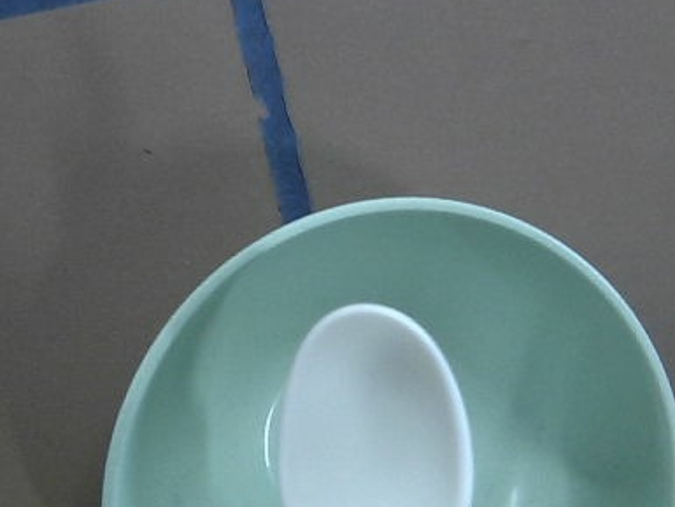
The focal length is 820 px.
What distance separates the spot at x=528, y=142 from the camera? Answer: approximately 0.247 meters
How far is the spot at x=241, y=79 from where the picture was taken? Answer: approximately 0.231 meters
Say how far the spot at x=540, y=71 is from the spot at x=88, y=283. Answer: approximately 0.147 meters
